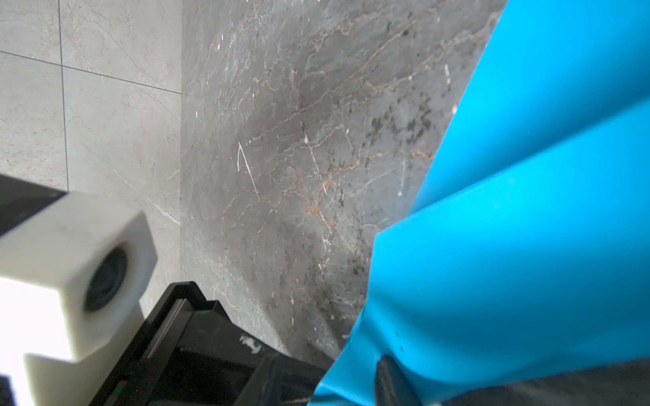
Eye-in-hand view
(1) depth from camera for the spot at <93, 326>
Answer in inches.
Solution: 2.7
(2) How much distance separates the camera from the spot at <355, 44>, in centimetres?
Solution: 12.4
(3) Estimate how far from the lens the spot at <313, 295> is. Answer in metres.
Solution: 0.150
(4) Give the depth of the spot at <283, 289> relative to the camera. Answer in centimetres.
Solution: 17.9
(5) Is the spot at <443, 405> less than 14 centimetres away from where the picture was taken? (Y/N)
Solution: Y
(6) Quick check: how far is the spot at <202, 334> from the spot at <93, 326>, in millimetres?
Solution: 62
